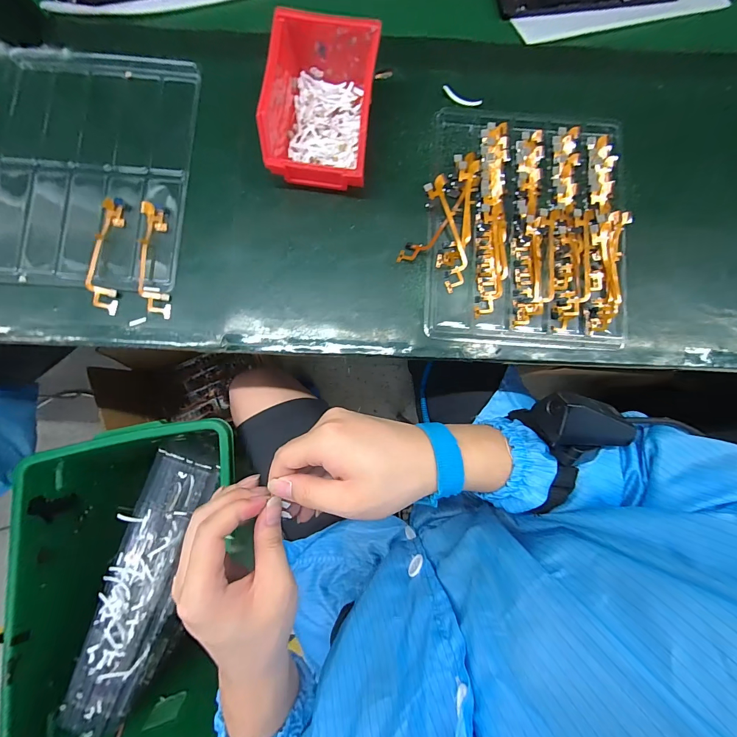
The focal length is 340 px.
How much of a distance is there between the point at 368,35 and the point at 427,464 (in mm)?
424

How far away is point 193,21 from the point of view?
0.43 meters

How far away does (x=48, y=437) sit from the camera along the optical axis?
3.363ft

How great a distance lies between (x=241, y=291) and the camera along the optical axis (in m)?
0.38

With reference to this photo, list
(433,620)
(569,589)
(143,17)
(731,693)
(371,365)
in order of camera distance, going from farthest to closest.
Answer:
(371,365), (143,17), (433,620), (569,589), (731,693)

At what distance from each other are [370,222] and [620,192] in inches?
12.09

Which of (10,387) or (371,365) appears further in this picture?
(371,365)

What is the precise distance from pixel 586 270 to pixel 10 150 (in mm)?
670

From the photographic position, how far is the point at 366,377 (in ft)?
3.63

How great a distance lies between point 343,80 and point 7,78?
39.5cm

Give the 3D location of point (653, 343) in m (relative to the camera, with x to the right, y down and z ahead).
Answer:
(0.322, -0.029, 0.382)

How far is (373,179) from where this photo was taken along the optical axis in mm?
395

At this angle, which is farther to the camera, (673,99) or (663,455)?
(673,99)

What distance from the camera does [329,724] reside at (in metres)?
0.22

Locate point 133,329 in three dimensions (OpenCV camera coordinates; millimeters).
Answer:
(-253, -42, 365)

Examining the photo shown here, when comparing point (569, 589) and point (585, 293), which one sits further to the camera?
point (585, 293)

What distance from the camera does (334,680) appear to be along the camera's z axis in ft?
0.80

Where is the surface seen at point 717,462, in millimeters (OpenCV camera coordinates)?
(242, 65, 235)

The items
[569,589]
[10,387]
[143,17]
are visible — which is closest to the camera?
[569,589]

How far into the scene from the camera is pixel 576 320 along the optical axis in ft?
1.25

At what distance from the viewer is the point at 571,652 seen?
0.563 feet

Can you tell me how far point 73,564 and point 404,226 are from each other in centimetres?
73.5

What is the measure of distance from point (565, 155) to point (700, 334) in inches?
10.21
